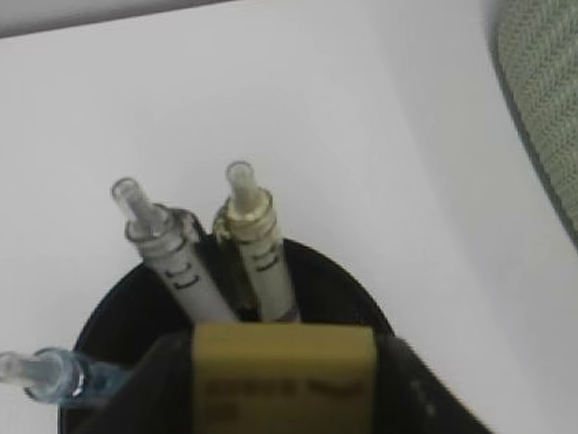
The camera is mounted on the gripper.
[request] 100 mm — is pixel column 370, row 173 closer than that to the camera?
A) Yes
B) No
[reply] B
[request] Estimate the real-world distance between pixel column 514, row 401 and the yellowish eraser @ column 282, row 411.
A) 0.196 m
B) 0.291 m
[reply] A
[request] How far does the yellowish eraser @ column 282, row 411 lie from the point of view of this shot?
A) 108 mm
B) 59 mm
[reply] A
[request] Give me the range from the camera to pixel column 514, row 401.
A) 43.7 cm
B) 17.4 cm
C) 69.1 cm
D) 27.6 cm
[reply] D
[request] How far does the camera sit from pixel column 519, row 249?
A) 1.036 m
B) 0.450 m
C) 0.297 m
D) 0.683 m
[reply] C
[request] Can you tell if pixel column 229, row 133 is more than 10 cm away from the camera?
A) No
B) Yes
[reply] B
